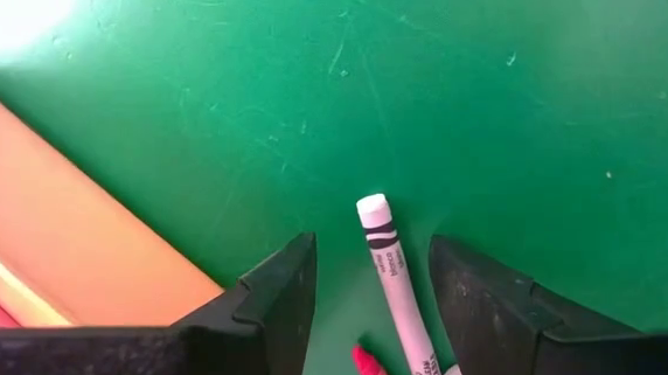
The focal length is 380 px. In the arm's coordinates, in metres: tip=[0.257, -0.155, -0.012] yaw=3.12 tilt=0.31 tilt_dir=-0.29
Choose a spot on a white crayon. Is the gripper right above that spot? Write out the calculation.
White crayon: at (396, 291)
Going straight down, the gripper lands at: (376, 249)
Gap right in the picture ≈ 0.006 m
Gap up in the picture ≈ -0.010 m
Picture right, in the arm's axes = (cos(yaw), sin(yaw)) = (cos(3.12), sin(3.12)) = (-1.000, 0.022)
Picture up, in the arm's axes = (-sin(yaw), cos(yaw)) = (-0.022, -1.000)
Move = gap right × picture right + gap up × picture up = 0.006 × (-1.000, 0.022) + (-0.010) × (-0.022, -1.000) = (-0.006, 0.010) m
Goal = tip + move = (0.257, -0.155) + (-0.006, 0.010) = (0.251, -0.145) m
Distance to move = √((-0.006)² + 0.010²) = 0.012 m
Lined up (within 0.02 m)? 0.012 < 0.02, so yes
